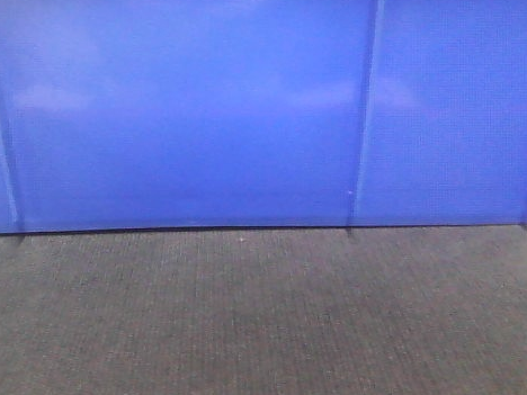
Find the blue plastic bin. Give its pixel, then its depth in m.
(78, 66), 0.283 m
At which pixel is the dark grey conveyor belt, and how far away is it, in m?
(400, 320), 0.258 m
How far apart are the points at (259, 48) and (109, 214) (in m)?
0.131
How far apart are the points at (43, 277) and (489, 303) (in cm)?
22.6
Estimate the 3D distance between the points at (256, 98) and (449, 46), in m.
0.103
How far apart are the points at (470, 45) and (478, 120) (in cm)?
4.3
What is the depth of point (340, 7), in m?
0.273
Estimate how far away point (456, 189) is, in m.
0.317
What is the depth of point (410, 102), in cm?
29.6
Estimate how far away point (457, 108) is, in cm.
29.9
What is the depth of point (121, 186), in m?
0.314
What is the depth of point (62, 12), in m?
0.273
